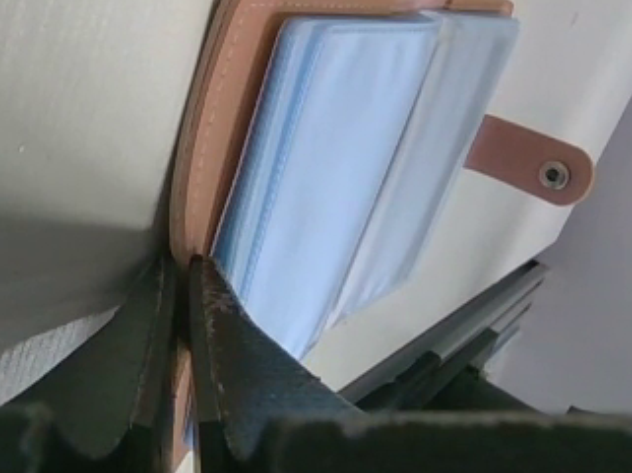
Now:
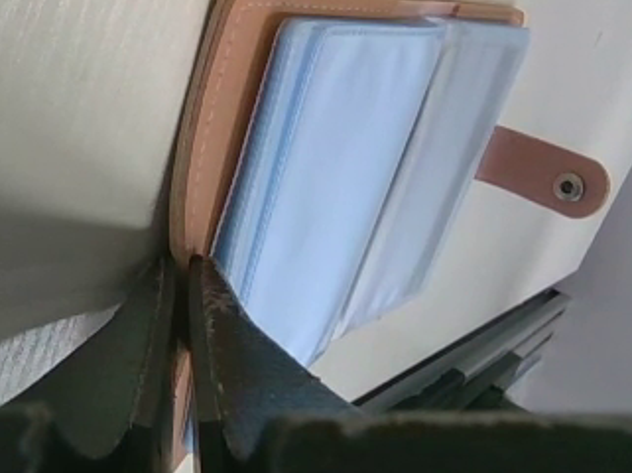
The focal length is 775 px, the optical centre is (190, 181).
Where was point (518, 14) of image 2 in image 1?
[508, 5]
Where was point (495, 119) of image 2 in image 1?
[484, 109]
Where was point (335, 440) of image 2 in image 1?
on the gripper
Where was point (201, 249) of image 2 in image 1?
on the gripper
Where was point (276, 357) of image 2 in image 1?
on the gripper
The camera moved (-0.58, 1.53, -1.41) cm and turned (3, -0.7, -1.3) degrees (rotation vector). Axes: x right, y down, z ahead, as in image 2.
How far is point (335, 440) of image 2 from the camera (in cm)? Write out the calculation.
Same point in image 1: it moves with the camera, so can't triangulate
Estimated depth ≈ 3.3 cm
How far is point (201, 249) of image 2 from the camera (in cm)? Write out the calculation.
Same point in image 1: it moves with the camera, so can't triangulate
Estimated depth ≈ 14.8 cm
